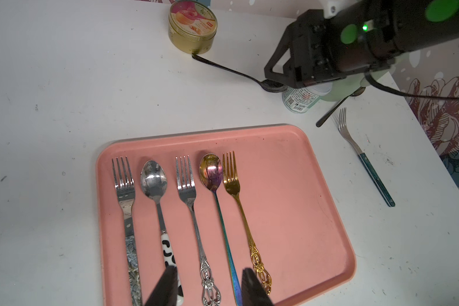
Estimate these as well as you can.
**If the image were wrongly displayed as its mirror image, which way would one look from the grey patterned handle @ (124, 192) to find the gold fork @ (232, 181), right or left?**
left

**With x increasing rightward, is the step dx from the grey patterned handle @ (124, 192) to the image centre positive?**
yes

